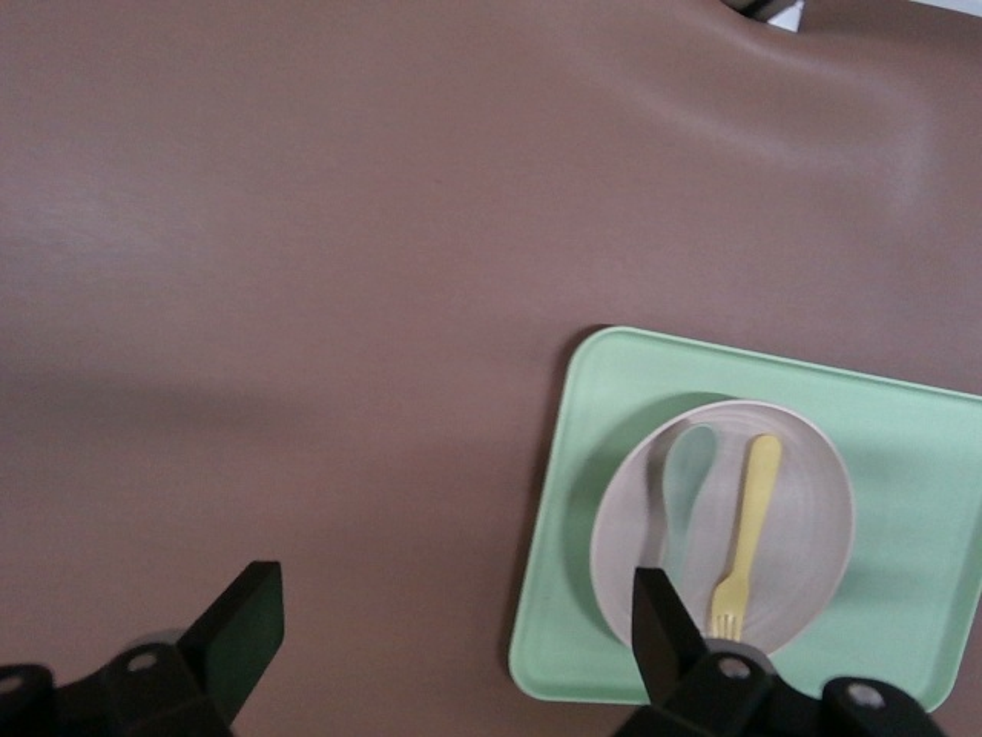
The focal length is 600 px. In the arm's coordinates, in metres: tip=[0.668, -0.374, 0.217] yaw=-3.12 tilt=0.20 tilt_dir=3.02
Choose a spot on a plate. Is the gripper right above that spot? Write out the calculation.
Plate: at (800, 536)
Going straight down, the gripper lands at: (412, 435)
Offset right in the image ≈ 0.277 m
Offset up in the image ≈ -0.093 m
Image right, in the arm's axes = (cos(yaw), sin(yaw)) = (cos(-3.12), sin(-3.12)) = (-1.000, -0.022)
Image up, in the arm's axes = (-sin(yaw), cos(yaw)) = (0.022, -1.000)
Move = offset right · image right + offset up · image up = 0.277 · (-1.000, -0.022) + (-0.093) · (0.022, -1.000) = (-0.279, 0.087) m
Target = tip + move = (0.668, -0.374) + (-0.279, 0.087) = (0.389, -0.287) m
Distance to move = √((-0.279)² + 0.087²) = 0.292 m
Lined up (within 0.02 m)? 0.292 ≥ 0.02, so no
